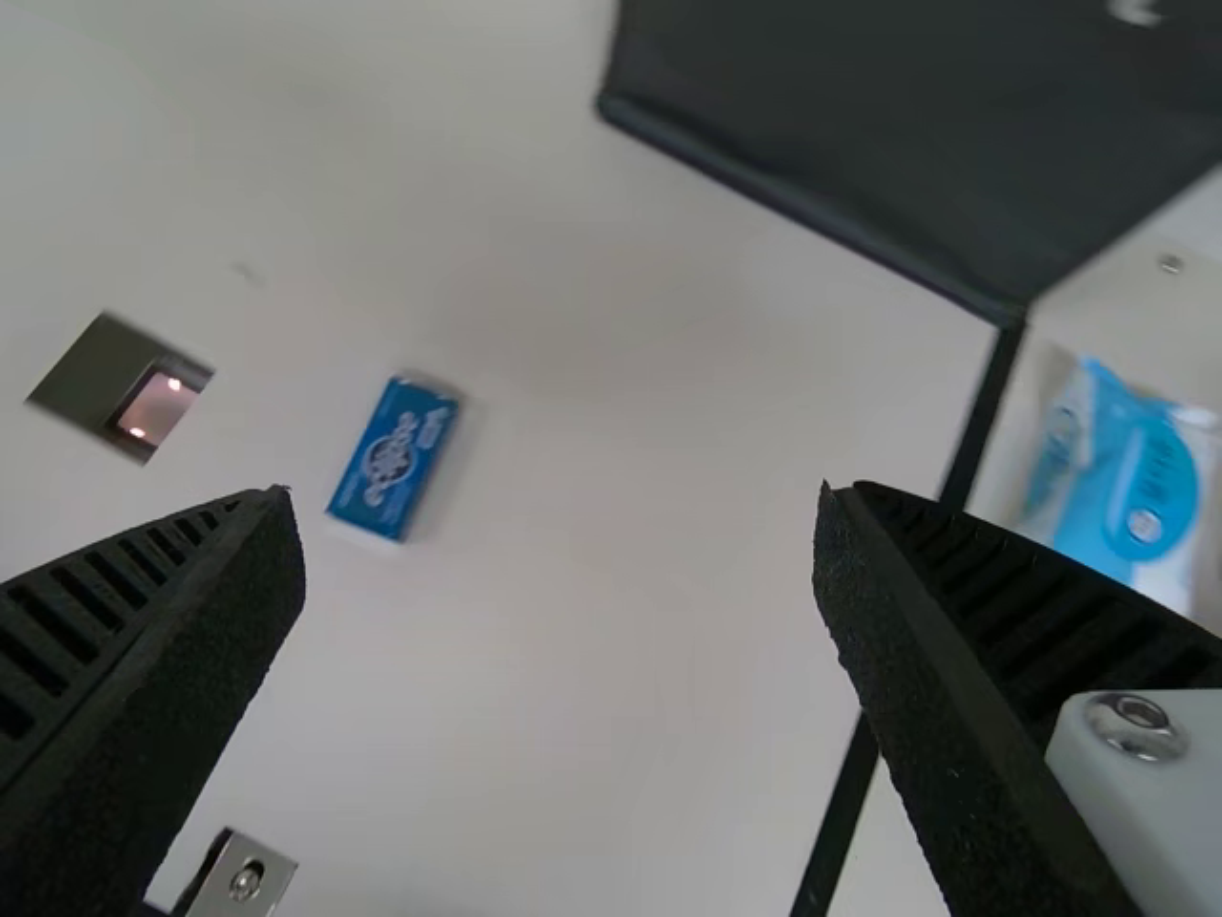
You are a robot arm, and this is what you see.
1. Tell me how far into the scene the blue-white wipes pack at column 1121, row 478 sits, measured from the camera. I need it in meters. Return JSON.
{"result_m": 0.389}
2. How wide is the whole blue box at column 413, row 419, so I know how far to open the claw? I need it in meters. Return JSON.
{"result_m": 0.039}
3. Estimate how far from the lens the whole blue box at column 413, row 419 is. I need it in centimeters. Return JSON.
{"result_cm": 38.4}
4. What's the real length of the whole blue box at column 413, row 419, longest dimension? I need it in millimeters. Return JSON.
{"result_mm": 79}
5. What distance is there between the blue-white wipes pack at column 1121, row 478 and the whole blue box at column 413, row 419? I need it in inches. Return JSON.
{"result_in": 14.6}
